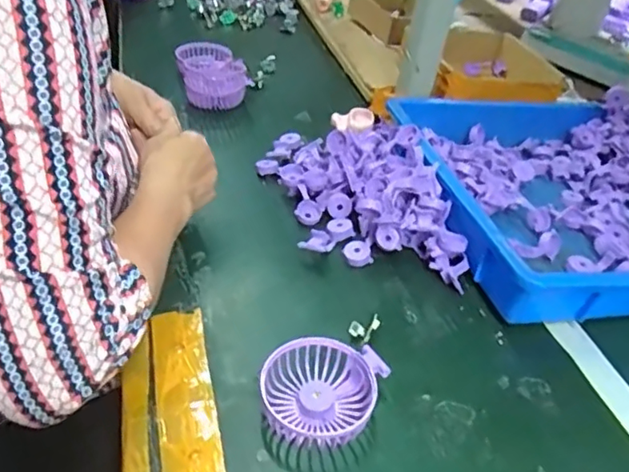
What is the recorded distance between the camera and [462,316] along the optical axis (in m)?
0.55

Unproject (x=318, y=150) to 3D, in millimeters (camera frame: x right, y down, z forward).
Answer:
(5, -110, 724)

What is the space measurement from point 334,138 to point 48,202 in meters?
0.41

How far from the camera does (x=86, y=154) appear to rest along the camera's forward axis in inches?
13.24

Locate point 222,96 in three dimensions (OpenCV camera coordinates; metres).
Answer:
(-0.135, -0.204, 0.819)

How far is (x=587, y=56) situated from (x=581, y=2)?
0.10 metres

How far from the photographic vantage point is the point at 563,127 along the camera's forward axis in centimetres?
82.1

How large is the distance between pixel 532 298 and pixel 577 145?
1.223 ft

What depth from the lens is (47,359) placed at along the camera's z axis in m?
0.34

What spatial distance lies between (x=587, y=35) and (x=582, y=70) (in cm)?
7.5

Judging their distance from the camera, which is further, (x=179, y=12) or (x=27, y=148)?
(x=179, y=12)

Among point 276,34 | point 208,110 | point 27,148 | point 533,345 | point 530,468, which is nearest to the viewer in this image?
point 27,148

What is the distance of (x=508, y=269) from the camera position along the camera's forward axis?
0.52 metres

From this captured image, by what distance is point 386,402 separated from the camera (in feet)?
1.52

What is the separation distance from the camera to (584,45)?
1.06 m

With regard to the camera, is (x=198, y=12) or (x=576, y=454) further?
(x=198, y=12)

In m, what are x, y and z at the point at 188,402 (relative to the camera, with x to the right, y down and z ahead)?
(-0.100, 0.132, 0.445)

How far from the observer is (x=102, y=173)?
1.163 feet

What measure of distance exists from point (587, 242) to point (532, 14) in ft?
2.66

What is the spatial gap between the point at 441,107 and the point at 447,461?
0.51 meters

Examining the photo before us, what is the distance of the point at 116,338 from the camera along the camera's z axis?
1.195 feet

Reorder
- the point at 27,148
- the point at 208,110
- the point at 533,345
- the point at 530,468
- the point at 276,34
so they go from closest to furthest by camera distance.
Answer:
1. the point at 27,148
2. the point at 530,468
3. the point at 533,345
4. the point at 208,110
5. the point at 276,34

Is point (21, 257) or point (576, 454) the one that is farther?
point (576, 454)
